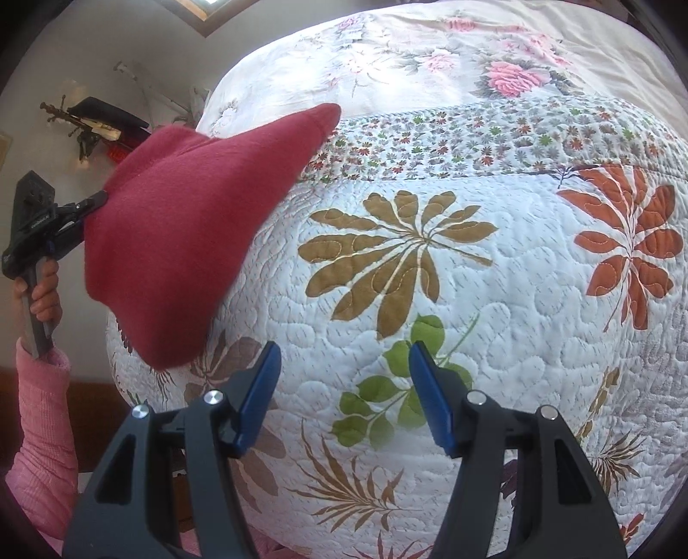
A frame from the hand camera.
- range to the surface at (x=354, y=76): 52 centimetres
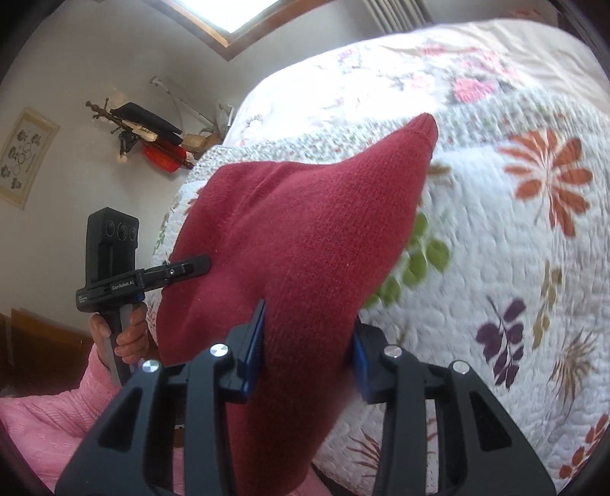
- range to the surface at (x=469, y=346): 15 centimetres
